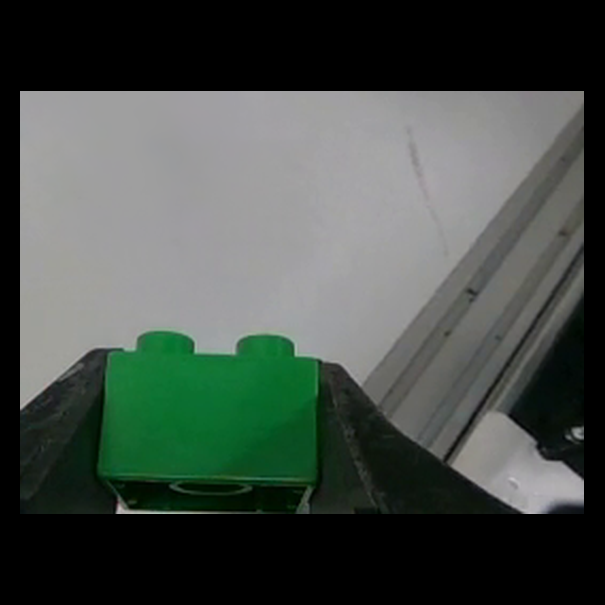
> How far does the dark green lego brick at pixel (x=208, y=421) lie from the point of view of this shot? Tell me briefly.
Around 12.3 centimeters.
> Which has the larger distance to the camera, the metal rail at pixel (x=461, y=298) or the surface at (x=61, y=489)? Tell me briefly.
The metal rail at pixel (x=461, y=298) is further away.
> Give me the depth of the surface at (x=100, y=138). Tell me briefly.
The depth is 50.4 centimeters.
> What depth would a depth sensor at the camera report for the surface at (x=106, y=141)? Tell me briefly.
Close to 50.5 centimeters.
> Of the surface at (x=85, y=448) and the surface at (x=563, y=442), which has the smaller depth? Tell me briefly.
The surface at (x=85, y=448) is closest.
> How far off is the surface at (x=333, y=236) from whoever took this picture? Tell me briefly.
Estimated at 52.5 centimeters.
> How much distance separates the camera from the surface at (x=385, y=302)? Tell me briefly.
Around 51.6 centimeters.
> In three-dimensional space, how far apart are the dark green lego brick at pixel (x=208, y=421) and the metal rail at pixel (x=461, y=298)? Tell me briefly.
Around 43.7 centimeters, point to point.
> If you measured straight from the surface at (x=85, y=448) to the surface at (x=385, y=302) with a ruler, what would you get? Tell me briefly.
I get 41.0 centimeters.
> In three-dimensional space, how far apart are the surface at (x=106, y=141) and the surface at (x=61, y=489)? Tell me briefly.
Close to 43.2 centimeters.
